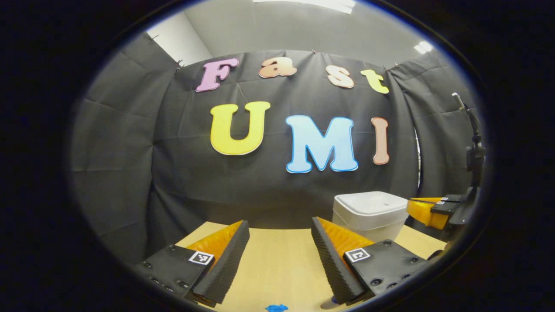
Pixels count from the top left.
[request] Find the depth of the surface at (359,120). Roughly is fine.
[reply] 72 cm.
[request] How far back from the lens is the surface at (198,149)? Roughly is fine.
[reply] The surface at (198,149) sits about 71 cm away.
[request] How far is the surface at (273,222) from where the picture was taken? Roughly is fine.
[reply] About 72 cm from the camera.
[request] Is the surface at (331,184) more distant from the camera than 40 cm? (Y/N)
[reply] Y
